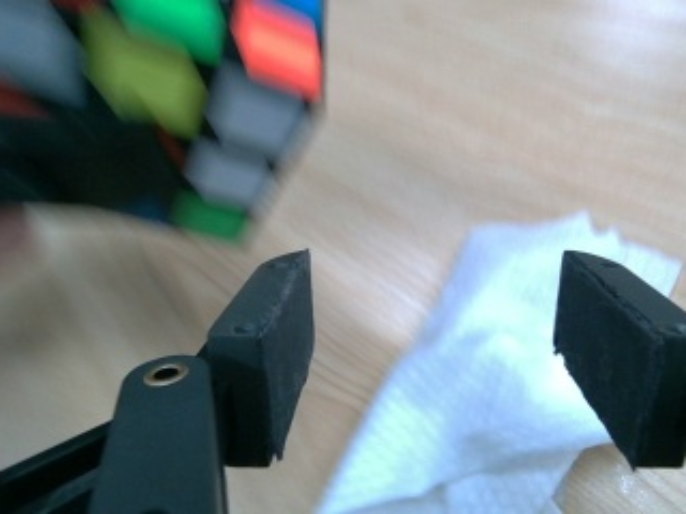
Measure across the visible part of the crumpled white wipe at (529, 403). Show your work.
Physical span ≈ 6.5 cm
Endpoints: (417, 342), (601, 443)
Span in pixels = sqrt((601 - 417)^2 + (443 - 342)^2) = 210 px
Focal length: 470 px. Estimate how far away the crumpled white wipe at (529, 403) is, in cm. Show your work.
Depth = focal length * physical span / span in pixels = 470 * 6.5 / 210 = 14.5 cm
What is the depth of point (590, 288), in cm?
8.8
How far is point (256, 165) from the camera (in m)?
0.097
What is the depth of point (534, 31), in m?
0.275
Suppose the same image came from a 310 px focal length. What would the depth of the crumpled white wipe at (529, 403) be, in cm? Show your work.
Depth = focal length * physical span / span in pixels = 310 * 6.5 / 210 = 9.6 cm
